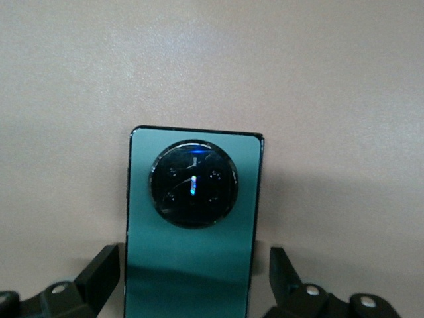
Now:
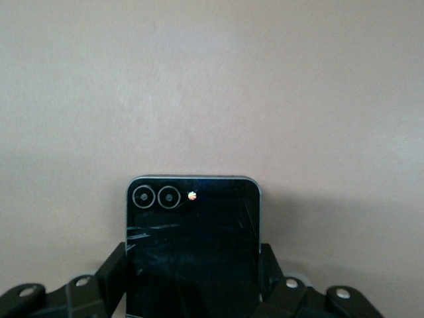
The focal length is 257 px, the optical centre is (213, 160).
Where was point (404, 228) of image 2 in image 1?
[365, 218]
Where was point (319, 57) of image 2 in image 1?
[289, 32]
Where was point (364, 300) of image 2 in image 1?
on the gripper
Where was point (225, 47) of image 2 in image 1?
[186, 15]
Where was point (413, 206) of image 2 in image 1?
[375, 196]
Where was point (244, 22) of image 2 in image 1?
out of view
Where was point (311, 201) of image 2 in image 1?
[272, 187]
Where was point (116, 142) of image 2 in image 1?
[64, 118]
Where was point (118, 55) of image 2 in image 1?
[65, 18]
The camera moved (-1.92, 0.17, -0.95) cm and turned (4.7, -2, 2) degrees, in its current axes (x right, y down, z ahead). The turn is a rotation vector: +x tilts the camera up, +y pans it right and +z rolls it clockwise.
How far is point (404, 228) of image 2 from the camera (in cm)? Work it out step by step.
Match in image 1: (365, 218)
Lens distortion: small
With the camera's turn undone = (365, 218) rotated by (-4.7, 2, -2) degrees = (383, 236)
Disparity in x = 383 - 404 = -21 px
Pixels from centre = 383 - 213 = 170 px
Depth = (focal length × move right - pixels from centre × move ahead) / disparity = (257 × (-1.92) - 170 × (-0.95)) / (-21) = (-493.44 - (-161.5)) / (-21) = -331.94 / (-21) = 15.8 cm
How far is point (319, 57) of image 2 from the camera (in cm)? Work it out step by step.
Match in image 1: (289, 32)
Lens distortion: small
With the camera's turn undone = (289, 32) rotated by (-4.7, 2, -2) degrees = (292, 54)
Disparity in x = 292 - 319 = -27 px
Pixels from centre = 292 - 213 = 79 px
Depth = (focal length × move right - pixels from centre × move ahead) / disparity = (257 × (-1.92) - 79 × (-0.95)) / (-27) = (-493.44 - (-75.05)) / (-27) = -418.39 / (-27) = 15.5 cm
